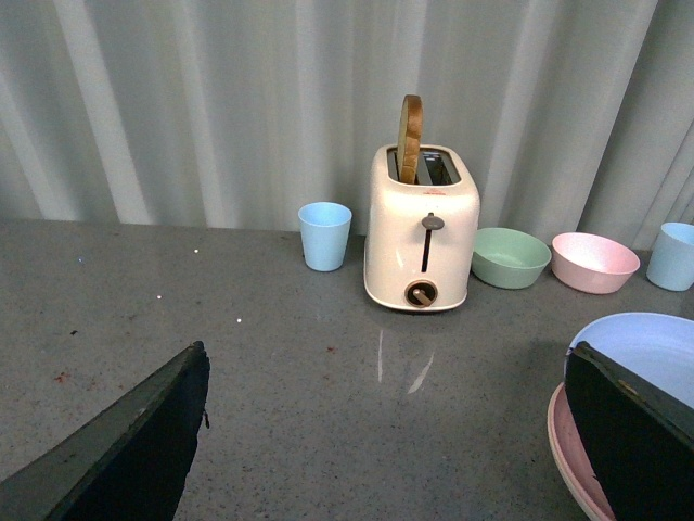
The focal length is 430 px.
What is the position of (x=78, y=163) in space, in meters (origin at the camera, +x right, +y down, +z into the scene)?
(-0.468, -0.181, 0.748)

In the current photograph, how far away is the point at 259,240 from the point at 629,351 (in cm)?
55.1

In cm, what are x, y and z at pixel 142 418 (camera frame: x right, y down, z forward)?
(-3.4, 2.5, 7.2)

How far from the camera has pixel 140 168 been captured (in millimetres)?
722

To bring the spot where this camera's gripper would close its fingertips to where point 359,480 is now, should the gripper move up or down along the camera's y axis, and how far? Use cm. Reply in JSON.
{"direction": "down", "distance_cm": 16.2}

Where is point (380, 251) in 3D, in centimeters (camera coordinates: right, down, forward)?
(4.1, -1.9, 53.2)

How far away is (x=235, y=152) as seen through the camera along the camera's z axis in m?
0.717

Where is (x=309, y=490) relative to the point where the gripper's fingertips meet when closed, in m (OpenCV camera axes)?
(-0.040, 0.166, 0.261)

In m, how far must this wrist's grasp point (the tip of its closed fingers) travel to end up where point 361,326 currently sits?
0.453

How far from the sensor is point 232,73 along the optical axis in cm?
65.0

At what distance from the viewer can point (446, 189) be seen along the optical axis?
1.649 ft

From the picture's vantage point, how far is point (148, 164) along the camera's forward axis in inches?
28.70

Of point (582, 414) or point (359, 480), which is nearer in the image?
point (582, 414)

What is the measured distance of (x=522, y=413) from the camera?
0.439 m

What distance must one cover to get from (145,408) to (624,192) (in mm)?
798

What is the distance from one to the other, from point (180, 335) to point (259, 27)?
0.442 metres

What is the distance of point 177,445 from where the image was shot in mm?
84

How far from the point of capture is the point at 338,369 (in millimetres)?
486

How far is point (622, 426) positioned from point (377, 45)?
640 mm

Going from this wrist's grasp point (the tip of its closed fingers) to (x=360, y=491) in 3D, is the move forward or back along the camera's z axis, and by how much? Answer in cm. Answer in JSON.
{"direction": "forward", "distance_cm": 26.1}

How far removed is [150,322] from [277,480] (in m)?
0.282

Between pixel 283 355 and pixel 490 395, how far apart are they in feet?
0.764

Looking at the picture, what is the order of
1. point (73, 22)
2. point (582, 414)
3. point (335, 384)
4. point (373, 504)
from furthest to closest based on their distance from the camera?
point (73, 22) > point (335, 384) > point (373, 504) > point (582, 414)

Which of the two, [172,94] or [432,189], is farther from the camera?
[172,94]

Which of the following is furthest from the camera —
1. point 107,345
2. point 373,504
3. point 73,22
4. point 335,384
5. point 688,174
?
point 688,174

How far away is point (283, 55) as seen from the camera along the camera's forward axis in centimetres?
62.2

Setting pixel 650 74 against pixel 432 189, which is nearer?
pixel 432 189
